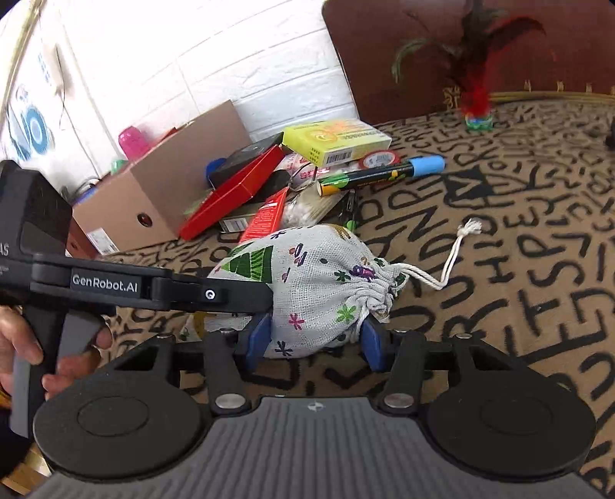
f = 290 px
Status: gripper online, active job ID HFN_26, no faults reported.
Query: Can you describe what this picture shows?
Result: A black gripper is at a white pouch with a colourful print on a patterned surface, with a hand holding a black device at the left and assorted small items behind.
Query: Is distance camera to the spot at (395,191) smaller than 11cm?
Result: No.
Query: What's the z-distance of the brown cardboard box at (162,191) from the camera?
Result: The brown cardboard box at (162,191) sits about 34.3cm away.
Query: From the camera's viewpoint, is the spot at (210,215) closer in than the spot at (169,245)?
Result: Yes.
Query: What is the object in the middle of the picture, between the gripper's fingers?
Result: A white printed pouch
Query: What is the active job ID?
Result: HFN_26
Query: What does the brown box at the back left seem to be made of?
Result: It seems to be made of cardboard.
